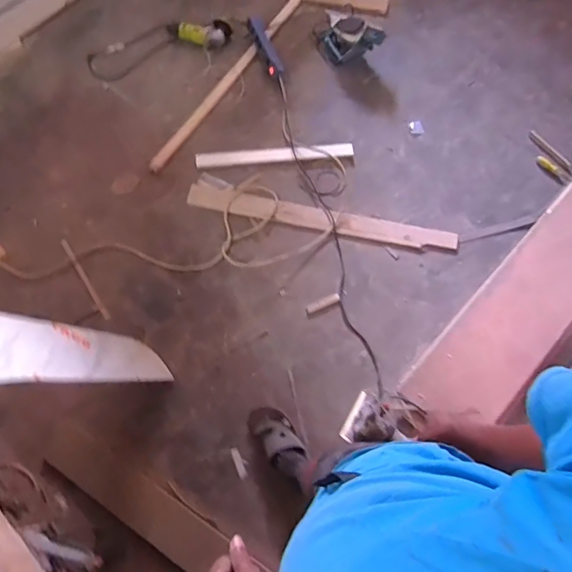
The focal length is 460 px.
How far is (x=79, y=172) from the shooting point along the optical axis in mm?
1802

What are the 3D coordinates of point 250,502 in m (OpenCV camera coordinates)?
(-0.110, 0.669, 1.408)

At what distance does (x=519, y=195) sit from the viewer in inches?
70.24

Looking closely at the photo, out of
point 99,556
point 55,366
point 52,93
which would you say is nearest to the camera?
point 55,366

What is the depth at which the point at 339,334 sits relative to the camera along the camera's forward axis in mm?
1565

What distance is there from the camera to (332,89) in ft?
6.431

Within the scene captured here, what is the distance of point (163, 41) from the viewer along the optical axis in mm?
2075

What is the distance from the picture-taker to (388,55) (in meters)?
2.162

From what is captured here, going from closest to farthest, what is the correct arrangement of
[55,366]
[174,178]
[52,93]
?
1. [55,366]
2. [174,178]
3. [52,93]

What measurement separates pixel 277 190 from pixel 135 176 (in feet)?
1.827

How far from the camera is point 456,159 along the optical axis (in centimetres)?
184.9

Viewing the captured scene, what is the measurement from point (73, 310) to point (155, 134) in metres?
0.784

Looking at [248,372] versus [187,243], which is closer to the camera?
[248,372]

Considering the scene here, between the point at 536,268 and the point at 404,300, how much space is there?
0.437 metres

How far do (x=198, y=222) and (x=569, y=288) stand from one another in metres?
1.279

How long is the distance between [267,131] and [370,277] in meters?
0.717

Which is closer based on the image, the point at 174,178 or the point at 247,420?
the point at 247,420

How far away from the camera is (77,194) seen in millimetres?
1762

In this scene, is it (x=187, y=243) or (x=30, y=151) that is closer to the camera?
(x=187, y=243)

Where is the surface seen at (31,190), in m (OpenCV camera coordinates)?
(-1.007, -0.377, 1.791)

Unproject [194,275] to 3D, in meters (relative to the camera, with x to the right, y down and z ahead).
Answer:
(-0.323, -0.035, 1.610)

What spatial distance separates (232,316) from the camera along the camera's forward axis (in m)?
1.565

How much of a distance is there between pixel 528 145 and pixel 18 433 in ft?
7.045
